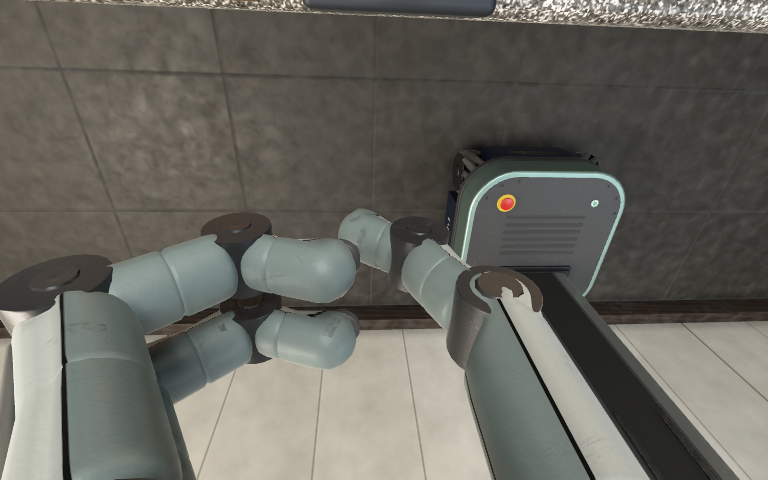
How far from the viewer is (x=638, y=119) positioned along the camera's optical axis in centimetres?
108.5

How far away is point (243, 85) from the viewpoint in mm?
964

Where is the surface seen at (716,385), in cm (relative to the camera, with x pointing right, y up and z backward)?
(108.9, -47.7, -117.6)

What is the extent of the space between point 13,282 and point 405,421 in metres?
1.10

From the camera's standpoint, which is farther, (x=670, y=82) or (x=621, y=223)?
(x=621, y=223)

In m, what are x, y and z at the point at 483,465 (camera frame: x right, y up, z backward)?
(0.258, -0.585, -0.932)

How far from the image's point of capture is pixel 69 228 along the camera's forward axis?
1137mm

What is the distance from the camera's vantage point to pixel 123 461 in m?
0.04

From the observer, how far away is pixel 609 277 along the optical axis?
139.2cm

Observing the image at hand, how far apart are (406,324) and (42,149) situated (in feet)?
4.04

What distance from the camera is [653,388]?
0.69 m

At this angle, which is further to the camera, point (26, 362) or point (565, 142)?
point (565, 142)

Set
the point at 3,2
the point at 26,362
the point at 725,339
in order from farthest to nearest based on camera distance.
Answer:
the point at 725,339 > the point at 3,2 > the point at 26,362

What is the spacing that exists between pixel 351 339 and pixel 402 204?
3.579 ft

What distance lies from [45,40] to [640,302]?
2.09 metres

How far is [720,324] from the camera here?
4.703ft

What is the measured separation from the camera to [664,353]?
1289 mm

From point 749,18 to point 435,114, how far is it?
30.60 inches

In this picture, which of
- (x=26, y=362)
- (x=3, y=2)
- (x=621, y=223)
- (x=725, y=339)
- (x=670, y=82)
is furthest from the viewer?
(x=725, y=339)

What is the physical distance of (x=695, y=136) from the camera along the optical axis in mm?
1124

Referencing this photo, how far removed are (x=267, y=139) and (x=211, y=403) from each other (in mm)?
790

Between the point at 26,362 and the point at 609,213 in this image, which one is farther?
the point at 609,213

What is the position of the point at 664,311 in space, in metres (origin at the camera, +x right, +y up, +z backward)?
(1.103, -0.281, -1.413)
